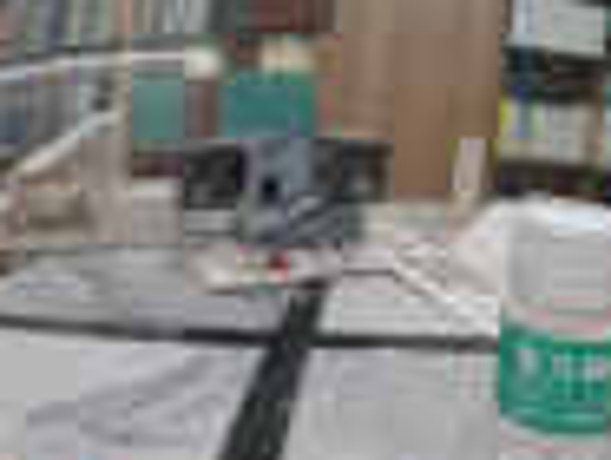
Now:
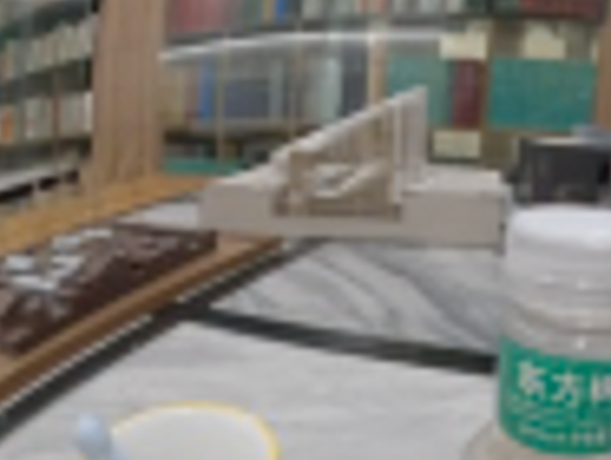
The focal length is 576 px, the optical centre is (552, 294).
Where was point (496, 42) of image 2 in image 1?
[230, 59]
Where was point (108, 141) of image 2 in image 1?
out of view
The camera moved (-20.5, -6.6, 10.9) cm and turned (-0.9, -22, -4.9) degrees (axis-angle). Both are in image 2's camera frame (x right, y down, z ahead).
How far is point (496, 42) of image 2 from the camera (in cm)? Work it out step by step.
Match in image 1: (230, 59)
Lens distortion: too large to triangulate
Estimated depth: about 218.6 cm
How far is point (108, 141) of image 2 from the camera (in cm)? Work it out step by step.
Match in image 1: out of view, so can't triangulate
Estimated depth: about 241.0 cm
